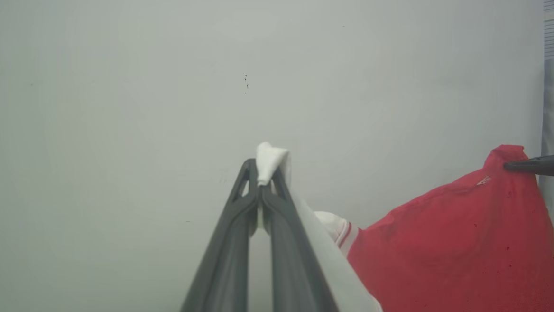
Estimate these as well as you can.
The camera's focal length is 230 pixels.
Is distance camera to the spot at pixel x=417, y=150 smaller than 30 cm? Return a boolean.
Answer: false
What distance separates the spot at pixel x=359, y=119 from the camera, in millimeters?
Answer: 687 mm
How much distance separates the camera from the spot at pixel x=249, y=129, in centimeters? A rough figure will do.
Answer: 62 cm
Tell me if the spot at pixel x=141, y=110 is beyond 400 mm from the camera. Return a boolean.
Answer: true
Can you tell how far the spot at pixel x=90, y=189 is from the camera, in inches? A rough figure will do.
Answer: 22 in
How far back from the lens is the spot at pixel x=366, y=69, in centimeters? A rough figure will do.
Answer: 68 cm
